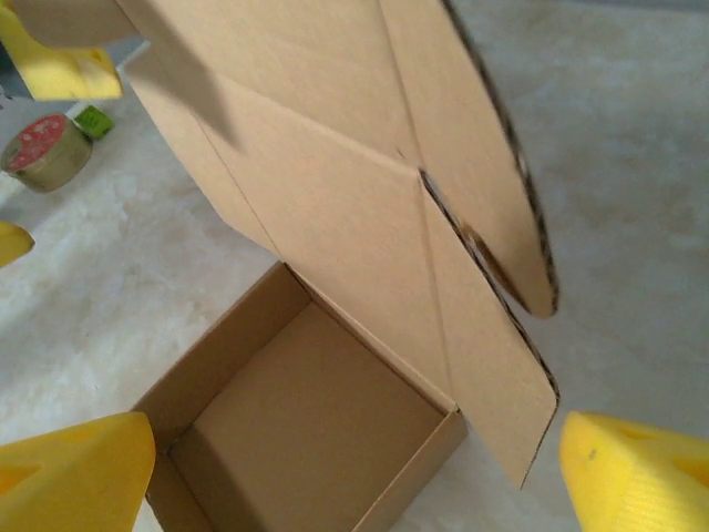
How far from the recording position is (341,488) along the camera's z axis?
25.6 cm

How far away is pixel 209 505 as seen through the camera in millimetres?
274

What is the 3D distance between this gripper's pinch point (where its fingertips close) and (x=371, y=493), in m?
0.181

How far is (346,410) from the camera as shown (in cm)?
27.8

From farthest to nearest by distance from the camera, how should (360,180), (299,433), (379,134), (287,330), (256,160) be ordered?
(287,330), (299,433), (256,160), (360,180), (379,134)

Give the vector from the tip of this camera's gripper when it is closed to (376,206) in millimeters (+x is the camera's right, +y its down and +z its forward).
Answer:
(5, -54, 32)

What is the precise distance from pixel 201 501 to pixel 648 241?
1.080 feet

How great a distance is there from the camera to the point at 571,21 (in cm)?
39.3

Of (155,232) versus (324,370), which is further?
(155,232)

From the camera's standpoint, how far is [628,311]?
0.838 feet

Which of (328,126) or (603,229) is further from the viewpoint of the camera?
(603,229)

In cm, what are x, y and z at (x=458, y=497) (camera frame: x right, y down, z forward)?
(5.6, 12.3, 23.6)

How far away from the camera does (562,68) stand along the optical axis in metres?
0.368

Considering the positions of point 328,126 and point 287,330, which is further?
point 287,330

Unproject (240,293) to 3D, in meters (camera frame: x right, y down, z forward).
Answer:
(-0.093, 0.018, 0.355)

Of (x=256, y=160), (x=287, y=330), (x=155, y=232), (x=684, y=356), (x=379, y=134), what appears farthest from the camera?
(x=155, y=232)

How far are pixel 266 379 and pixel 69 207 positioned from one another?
36.3 cm

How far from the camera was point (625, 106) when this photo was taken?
1.078 ft

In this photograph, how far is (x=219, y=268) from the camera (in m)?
0.376

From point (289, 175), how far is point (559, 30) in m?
0.363

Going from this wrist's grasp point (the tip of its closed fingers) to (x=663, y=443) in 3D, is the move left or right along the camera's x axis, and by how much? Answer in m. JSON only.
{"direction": "right", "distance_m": 0.053}

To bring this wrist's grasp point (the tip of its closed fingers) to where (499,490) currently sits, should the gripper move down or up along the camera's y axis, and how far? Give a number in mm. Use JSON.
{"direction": "down", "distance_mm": 82}

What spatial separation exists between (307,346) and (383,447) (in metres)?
0.089

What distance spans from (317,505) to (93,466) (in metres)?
0.210

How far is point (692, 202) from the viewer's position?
27.6cm

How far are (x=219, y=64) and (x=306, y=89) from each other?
0.045 metres

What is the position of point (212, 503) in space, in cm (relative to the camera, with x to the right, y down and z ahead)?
(-9.0, 14.8, 27.4)
